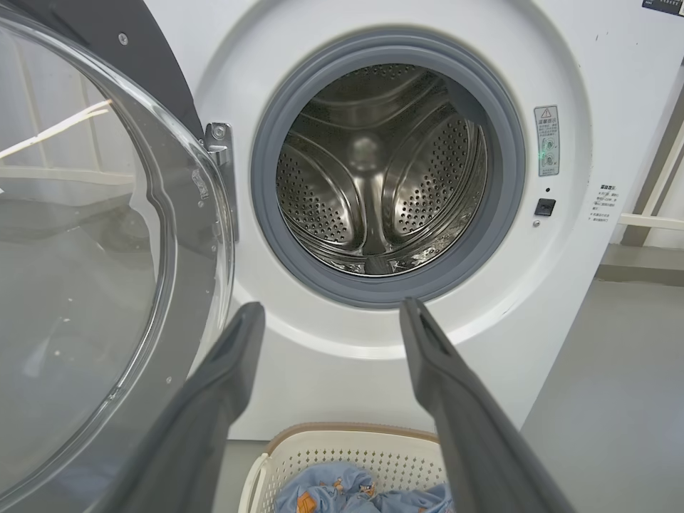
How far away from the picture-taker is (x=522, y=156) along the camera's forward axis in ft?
1.251

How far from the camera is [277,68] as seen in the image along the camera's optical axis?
0.332 m

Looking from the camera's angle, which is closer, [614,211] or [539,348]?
[614,211]

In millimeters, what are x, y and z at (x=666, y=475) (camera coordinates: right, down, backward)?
(550, 373, -578)

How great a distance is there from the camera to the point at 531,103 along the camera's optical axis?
0.356 metres

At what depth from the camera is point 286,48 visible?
1.062ft

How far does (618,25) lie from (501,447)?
0.419m

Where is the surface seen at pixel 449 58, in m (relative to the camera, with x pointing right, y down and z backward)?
(0.104, -0.191, -0.333)

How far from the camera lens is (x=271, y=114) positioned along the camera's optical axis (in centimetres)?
34.7

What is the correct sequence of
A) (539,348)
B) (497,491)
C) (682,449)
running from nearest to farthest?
(497,491) → (539,348) → (682,449)

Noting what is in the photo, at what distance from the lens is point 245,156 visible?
36.9cm

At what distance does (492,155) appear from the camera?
40.0 cm

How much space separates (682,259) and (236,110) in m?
1.555

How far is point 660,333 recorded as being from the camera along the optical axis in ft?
3.056

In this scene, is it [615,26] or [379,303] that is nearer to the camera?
[615,26]

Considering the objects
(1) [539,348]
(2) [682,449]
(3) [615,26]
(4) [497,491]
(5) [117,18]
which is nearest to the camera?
(4) [497,491]

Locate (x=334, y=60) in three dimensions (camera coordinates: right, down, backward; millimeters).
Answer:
(-7, -186, -331)

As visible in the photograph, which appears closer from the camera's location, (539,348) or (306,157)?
(539,348)

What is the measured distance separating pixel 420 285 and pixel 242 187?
0.826ft

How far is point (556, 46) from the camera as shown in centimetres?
32.4

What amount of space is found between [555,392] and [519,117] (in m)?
0.619

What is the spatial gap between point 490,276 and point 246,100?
355 millimetres

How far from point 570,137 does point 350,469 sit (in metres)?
0.489
